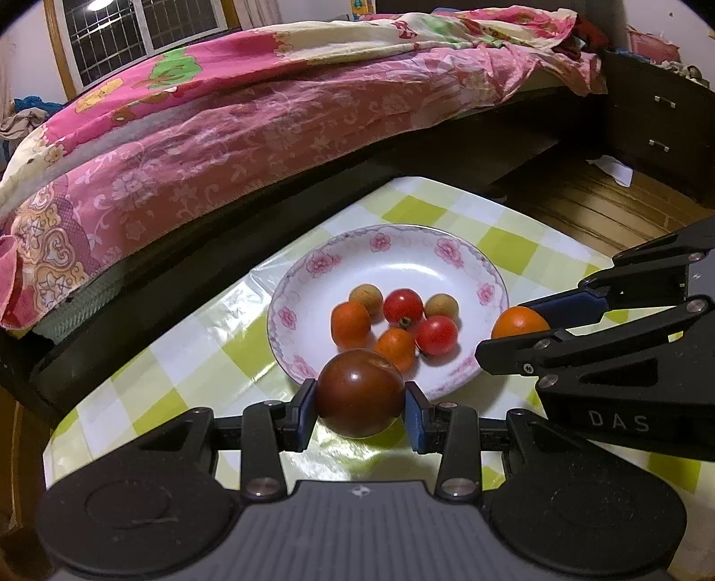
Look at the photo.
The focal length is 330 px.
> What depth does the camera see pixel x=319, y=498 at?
5.7 centimeters
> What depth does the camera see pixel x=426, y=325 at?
22.7 centimeters
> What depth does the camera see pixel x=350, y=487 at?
6.1 centimeters
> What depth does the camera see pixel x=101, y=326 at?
25.8 centimeters
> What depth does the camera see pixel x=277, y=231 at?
34.7 centimeters
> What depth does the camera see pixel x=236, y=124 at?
28.2 centimeters
